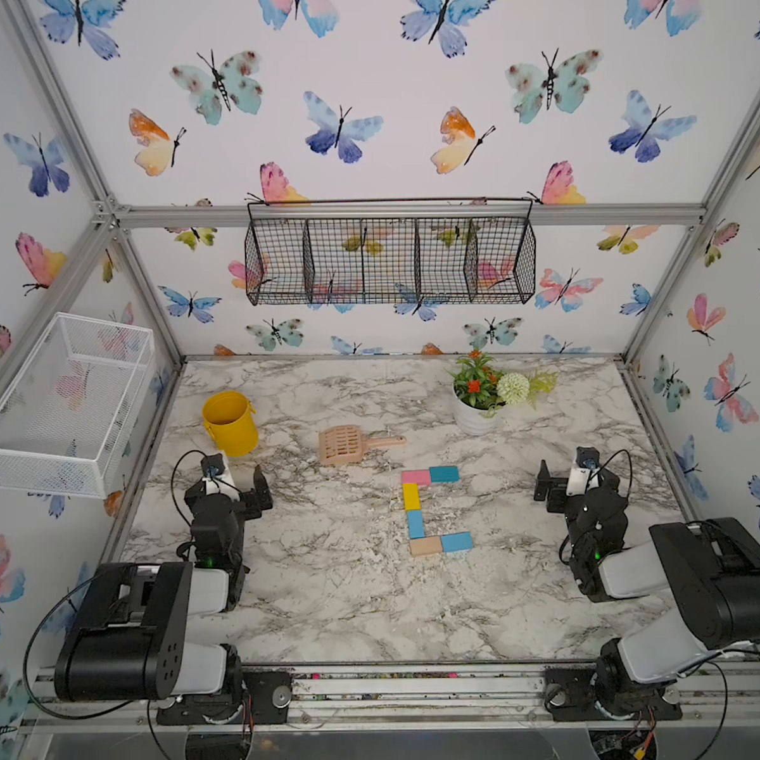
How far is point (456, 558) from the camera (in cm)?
90.3
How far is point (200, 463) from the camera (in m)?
0.77
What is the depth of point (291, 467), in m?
1.03
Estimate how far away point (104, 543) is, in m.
0.97
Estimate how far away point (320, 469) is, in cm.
102.7
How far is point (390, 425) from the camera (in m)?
1.10
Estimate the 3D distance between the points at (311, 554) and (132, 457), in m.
0.50
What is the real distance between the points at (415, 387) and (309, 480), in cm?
35.4
